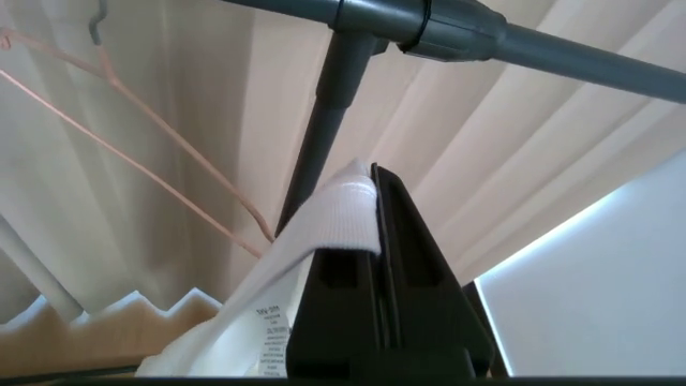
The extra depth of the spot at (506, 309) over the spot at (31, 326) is twenty centimetres.
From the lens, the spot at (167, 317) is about one hundred five centimetres away.
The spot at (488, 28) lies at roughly seventeen centimetres from the camera.
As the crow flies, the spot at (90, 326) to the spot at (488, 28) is one hundred twenty-one centimetres.
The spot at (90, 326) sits ninety-seven centimetres from the camera.
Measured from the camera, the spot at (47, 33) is forty centimetres away.
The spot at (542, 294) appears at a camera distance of one hundred one centimetres.
